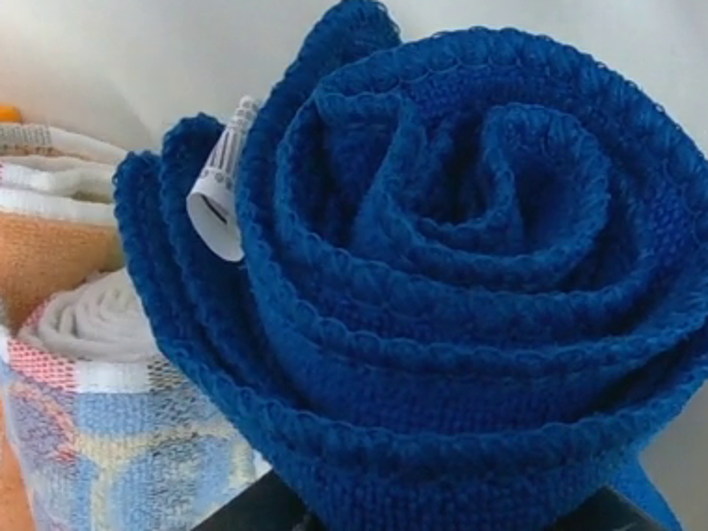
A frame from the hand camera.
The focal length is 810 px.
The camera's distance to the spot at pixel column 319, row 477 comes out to 8.4 cm.
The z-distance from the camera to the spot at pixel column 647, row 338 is 8.2 cm.
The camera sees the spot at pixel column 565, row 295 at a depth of 8.6 cm.
